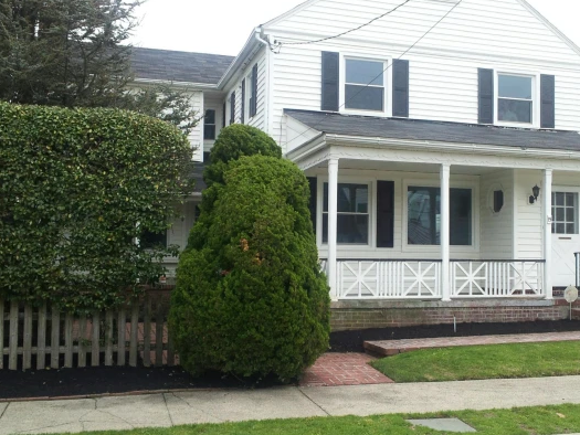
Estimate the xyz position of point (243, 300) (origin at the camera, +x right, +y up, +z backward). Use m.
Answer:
(-0.54, -0.98, -8.25)

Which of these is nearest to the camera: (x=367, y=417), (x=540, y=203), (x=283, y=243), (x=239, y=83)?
(x=367, y=417)

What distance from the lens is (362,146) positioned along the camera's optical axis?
1259 centimetres

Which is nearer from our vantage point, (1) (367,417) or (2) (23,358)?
(1) (367,417)

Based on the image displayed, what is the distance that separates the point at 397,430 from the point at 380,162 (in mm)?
8099

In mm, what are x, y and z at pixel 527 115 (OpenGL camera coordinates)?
(5759, 2482, -16658)

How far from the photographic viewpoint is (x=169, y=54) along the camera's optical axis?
72.1 ft

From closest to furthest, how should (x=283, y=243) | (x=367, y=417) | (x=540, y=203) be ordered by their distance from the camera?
(x=367, y=417), (x=283, y=243), (x=540, y=203)

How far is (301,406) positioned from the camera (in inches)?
303

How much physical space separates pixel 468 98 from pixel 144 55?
1009cm

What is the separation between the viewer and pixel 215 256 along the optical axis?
8.68 m

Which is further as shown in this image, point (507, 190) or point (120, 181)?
point (507, 190)

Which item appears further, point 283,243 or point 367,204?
point 367,204

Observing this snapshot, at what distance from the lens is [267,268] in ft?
27.2

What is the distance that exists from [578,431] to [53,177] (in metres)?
6.68

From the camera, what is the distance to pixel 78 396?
8.04 metres

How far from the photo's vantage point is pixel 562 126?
55.6ft

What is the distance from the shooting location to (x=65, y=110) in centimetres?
906

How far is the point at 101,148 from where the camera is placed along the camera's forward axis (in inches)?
356

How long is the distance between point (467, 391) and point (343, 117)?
8.00 meters

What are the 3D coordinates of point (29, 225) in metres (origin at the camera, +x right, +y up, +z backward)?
(-3.19, -0.10, -8.80)

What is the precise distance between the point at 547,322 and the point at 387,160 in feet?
14.4

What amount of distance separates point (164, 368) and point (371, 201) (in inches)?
283
